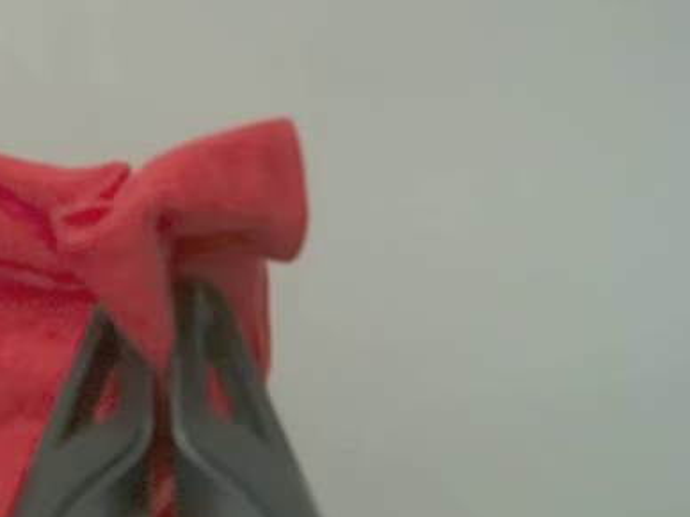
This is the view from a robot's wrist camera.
Input: Looking at this photo, what's the depth of the spot at (x=475, y=340)?
Output: Roughly 38.1cm
Input: From the camera, how far is the spot at (x=660, y=196)?
Output: Roughly 37.3cm
Input: How far from the camera would you say the spot at (x=525, y=279) is?
Output: Roughly 37.7cm
Input: What distance separates the spot at (x=440, y=361) from the camera?
Output: Roughly 38.3cm
Input: How far off is the spot at (x=132, y=54) from the spot at (x=440, y=361)?
Output: Roughly 18.2cm
Input: Give me the direct distance from the spot at (x=658, y=418) to the spot at (x=525, y=279).
Output: Roughly 8.1cm
